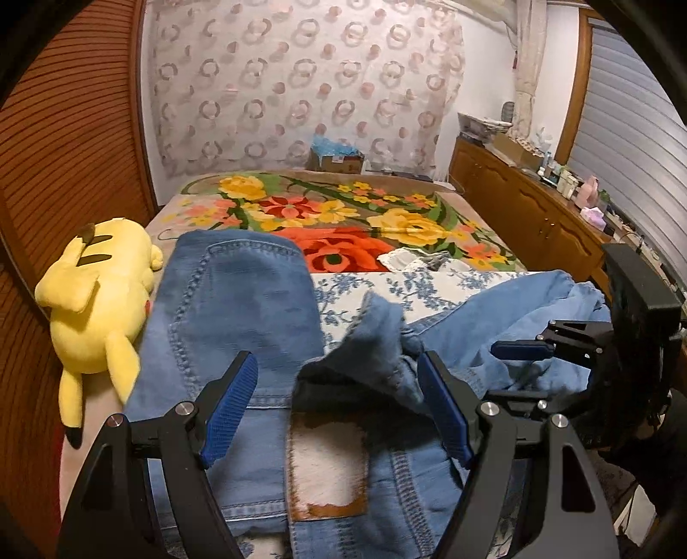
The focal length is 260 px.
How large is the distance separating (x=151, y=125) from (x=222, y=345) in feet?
6.592

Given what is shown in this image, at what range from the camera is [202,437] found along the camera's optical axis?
6.2 cm

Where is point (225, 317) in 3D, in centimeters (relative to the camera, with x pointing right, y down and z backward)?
(-8.5, 2.1, -18.9)

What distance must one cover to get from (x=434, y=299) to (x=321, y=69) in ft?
5.743

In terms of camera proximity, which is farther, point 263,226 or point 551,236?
point 551,236

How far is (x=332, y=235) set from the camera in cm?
83.3

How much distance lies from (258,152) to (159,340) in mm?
1793

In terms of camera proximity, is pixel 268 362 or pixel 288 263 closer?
pixel 268 362

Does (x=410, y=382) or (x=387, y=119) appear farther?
(x=387, y=119)

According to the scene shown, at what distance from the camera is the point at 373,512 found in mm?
118

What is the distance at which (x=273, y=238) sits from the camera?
236mm

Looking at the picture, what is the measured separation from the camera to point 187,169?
1.573 meters

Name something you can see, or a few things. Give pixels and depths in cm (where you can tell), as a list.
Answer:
- wooden cabinet [537,224]: 115.9 cm
- floral blanket [344,215]: 94.6 cm
- blue-flowered sheet [387,288]: 30.5 cm
- yellow plush toy [99,293]

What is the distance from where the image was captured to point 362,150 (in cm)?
173.8

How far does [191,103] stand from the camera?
1.250 metres

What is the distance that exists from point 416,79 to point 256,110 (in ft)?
3.687

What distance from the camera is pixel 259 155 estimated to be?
1.631m

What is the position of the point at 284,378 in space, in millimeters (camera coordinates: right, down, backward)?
(-36, 61, -173)
